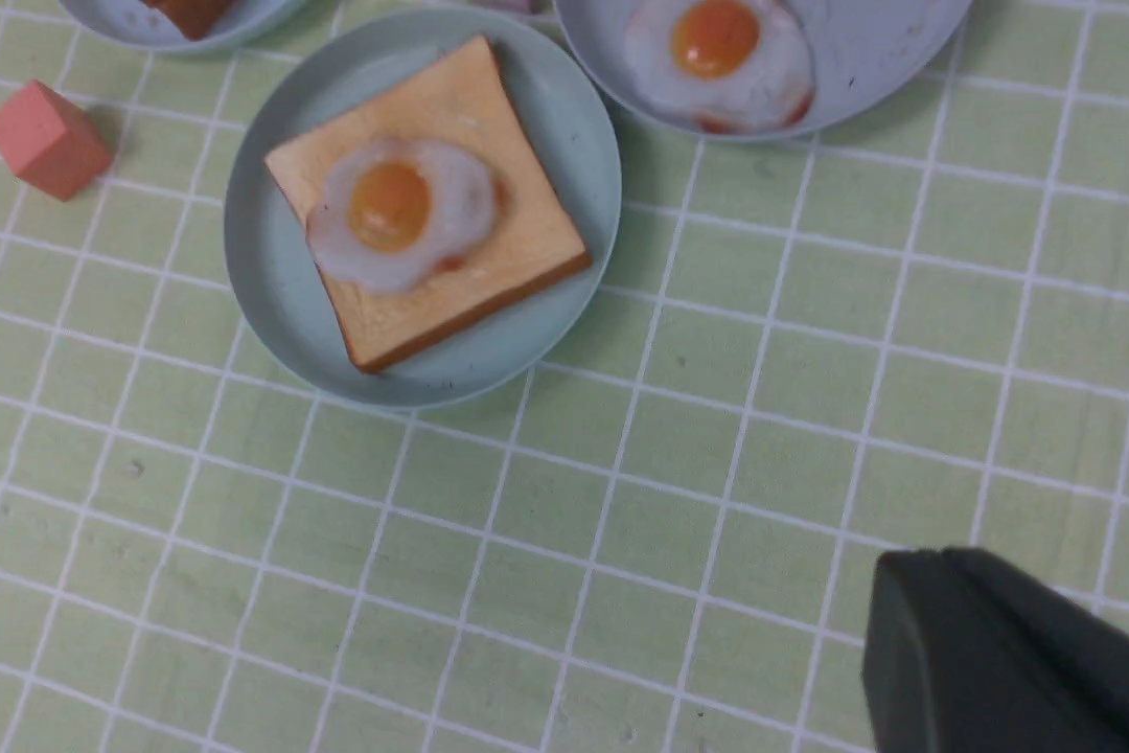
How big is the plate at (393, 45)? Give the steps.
Actual size ≈ 18.9 cm
Edges: (266, 346), (579, 70)
Size in the image = √((579 − 266)² + (346 − 70)²) = 417 px
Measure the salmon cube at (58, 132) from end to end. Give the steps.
Actual size ≈ 4.8 cm
Edges: (12, 171), (84, 112)
Size in the image = √((84 − 12)² + (171 − 112)²) = 93 px
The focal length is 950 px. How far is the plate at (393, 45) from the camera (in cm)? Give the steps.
Depth = focal length × actual size ÷ size in the image = 950 × 18.9 ÷ 417 = 43.1 cm
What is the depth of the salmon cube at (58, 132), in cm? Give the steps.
Depth = focal length × actual size ÷ size in the image = 950 × 4.8 ÷ 93 = 49.0 cm
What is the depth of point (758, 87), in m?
0.412
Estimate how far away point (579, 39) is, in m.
0.431
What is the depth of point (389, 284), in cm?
42.1
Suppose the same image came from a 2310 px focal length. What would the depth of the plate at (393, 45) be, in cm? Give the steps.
Depth = focal length × actual size ÷ size in the image = 2310 × 18.9 ÷ 417 = 104.7 cm
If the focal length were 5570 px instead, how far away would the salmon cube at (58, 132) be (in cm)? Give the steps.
Depth = focal length × actual size ÷ size in the image = 5570 × 4.8 ÷ 93 = 287.5 cm
